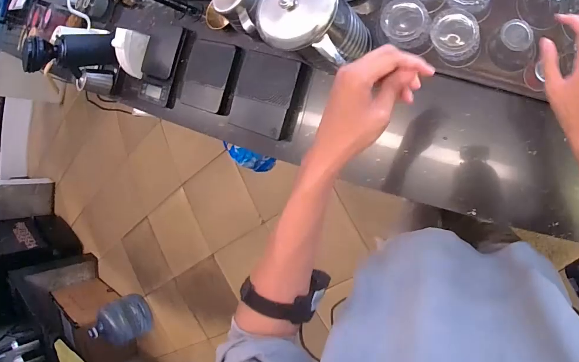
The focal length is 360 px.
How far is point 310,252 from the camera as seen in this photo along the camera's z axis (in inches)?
15.48

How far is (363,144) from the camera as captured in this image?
13.61 inches

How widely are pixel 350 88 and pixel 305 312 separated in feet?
0.840

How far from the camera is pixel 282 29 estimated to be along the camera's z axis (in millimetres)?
457

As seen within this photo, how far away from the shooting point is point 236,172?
188.2 centimetres

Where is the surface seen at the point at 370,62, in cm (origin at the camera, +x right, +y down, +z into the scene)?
(7.3, -11.2, 32.4)

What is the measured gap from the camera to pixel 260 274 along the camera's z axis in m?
0.381

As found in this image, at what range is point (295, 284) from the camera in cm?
38.0

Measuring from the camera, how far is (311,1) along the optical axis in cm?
42.9

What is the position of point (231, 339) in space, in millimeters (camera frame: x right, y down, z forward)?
(-76, 170, 370)

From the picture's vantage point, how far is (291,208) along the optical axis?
367 mm

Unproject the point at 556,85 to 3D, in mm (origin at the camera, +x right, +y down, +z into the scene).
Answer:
(284, -104, 303)

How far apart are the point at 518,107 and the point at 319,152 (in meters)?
0.577

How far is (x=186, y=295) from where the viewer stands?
7.406 feet

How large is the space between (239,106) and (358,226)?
95.0cm
